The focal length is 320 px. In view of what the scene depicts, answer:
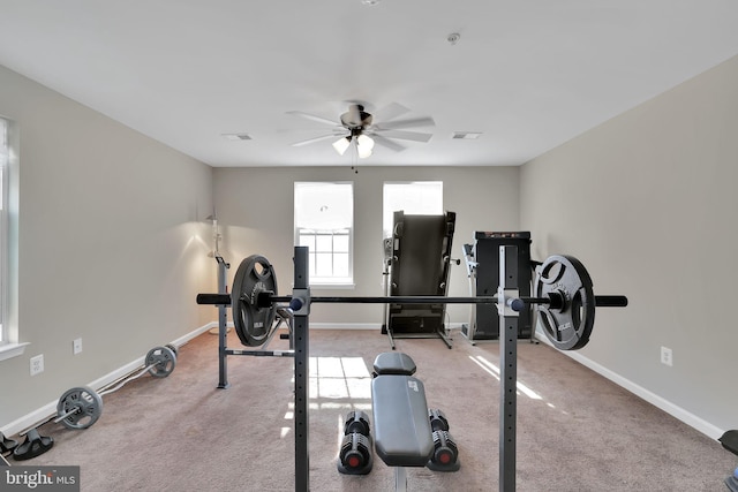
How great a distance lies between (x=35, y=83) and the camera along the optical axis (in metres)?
2.18

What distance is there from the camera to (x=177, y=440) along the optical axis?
6.67 feet

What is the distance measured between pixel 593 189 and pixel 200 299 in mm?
3488

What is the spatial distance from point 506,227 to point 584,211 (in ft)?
4.49

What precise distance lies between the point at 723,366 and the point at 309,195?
4.38 metres

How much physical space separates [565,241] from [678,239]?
4.25 feet

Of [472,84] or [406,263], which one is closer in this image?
[472,84]

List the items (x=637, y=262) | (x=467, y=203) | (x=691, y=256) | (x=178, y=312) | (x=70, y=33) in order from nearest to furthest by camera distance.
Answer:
(x=70, y=33) → (x=691, y=256) → (x=637, y=262) → (x=178, y=312) → (x=467, y=203)

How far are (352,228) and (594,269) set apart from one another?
293 centimetres

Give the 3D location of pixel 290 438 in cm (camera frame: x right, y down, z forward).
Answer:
(-51, 124, 205)

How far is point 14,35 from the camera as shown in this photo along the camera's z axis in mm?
1688

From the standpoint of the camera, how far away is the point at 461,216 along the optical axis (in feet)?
15.0

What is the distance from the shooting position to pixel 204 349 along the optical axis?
146 inches

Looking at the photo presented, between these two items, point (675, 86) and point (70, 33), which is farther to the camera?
point (675, 86)

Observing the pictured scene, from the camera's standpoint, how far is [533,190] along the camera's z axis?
4.24 metres

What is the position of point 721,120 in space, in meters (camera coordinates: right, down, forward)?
(2.21, -0.79, 1.99)

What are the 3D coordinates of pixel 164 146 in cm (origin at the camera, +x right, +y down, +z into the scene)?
(-229, -111, 356)

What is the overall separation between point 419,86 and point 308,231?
291cm

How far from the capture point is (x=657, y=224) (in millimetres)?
2424

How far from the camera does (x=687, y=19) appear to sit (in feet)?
5.16

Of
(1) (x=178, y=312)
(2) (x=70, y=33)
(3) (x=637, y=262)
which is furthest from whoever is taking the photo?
(1) (x=178, y=312)

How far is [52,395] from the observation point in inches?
90.7

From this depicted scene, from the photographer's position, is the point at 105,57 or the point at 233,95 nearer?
the point at 105,57
